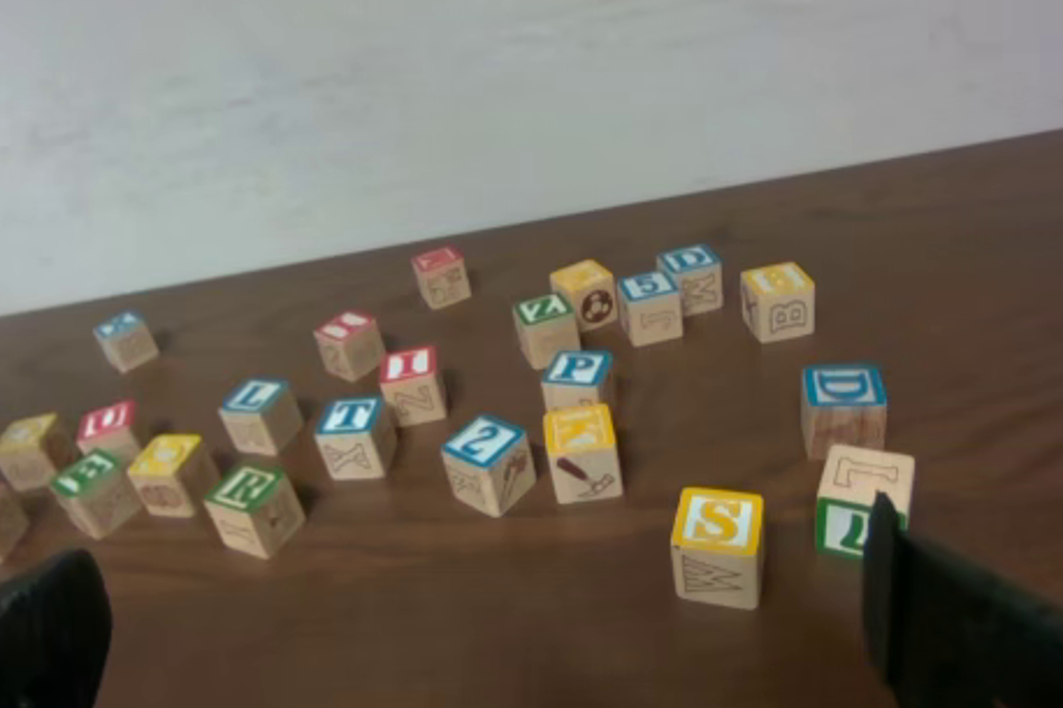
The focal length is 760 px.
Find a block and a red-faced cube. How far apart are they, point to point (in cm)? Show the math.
Block: pixel (718, 548), depth: about 26.6 cm
Red-faced cube: pixel (414, 388), depth: about 40.4 cm
Offset across the image: about 12.8 cm
Depth offset = 40.4 - 26.6 = 13.8 cm
Total distance = sqrt(offset across the image^2 + depth offset^2) = sqrt(12.8^2 + 13.8^2) = 18.8 cm
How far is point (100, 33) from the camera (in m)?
0.564
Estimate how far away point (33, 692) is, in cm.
8.0
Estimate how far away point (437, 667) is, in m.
0.284
